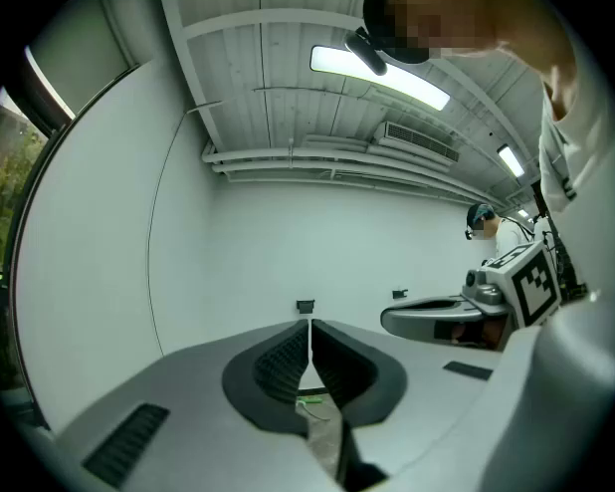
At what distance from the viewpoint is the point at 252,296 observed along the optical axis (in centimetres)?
149.6

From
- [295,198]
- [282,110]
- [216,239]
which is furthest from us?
[295,198]

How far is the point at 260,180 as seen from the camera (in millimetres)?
1813

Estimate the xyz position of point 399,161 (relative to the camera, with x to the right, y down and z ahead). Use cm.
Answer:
(114.4, -105.4, 155.1)

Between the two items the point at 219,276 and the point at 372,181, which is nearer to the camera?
the point at 219,276

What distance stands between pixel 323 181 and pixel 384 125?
993 millimetres

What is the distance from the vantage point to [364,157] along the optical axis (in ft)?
4.940

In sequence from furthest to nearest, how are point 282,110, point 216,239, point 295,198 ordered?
point 295,198
point 216,239
point 282,110

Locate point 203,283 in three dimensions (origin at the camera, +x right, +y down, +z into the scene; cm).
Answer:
(-117.1, 42.0, 147.0)

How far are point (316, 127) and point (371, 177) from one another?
1.034m

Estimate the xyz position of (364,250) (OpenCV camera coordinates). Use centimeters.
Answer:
(69.9, 5.4, 176.1)

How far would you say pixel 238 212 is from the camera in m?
1.748

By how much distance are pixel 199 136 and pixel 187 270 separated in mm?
1450

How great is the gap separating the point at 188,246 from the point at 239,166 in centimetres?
104.2

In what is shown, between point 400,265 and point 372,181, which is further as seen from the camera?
point 372,181

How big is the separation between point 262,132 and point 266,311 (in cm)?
205.9

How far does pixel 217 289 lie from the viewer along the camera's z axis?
58.10 inches

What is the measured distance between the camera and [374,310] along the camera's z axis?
5.138 feet

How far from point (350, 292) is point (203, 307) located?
5.430 feet

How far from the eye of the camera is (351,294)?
159.6 cm

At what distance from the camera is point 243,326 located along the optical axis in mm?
1397

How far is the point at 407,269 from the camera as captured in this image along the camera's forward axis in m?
1.747
